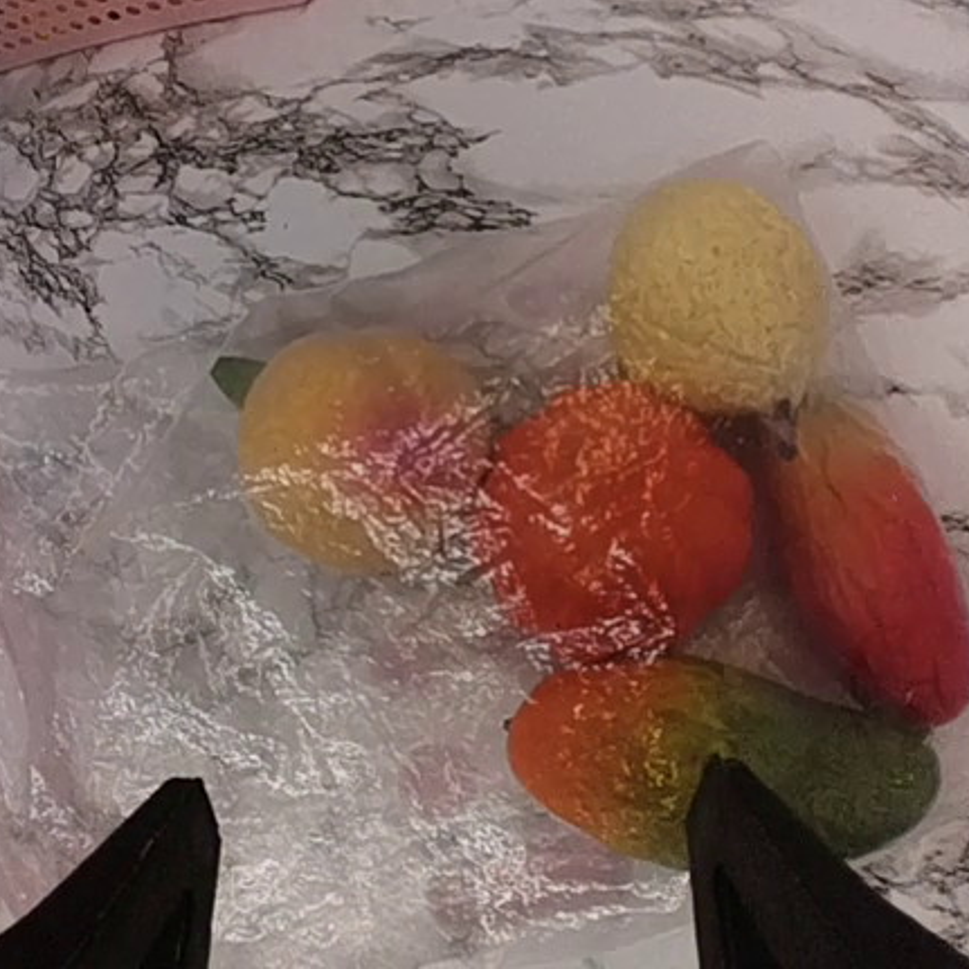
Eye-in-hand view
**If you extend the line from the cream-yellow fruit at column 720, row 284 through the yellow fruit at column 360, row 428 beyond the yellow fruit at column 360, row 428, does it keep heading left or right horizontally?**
Left

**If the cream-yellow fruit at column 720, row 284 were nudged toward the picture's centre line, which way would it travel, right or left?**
Left

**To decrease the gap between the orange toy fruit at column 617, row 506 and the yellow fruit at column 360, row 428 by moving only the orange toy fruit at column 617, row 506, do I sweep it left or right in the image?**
Left

